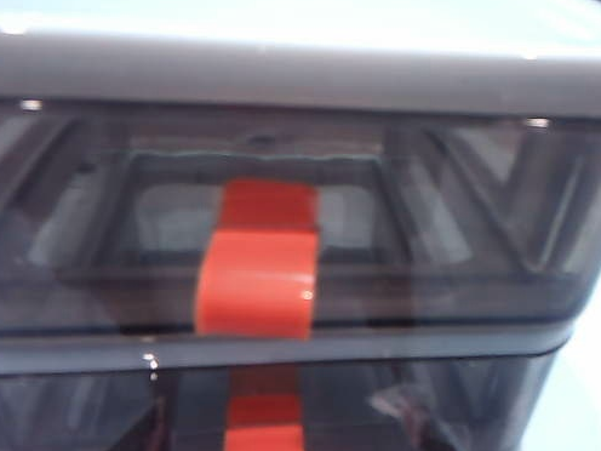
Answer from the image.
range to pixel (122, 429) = 0.117 m.
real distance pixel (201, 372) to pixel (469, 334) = 0.054 m.
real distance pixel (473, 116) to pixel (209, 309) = 0.051 m.
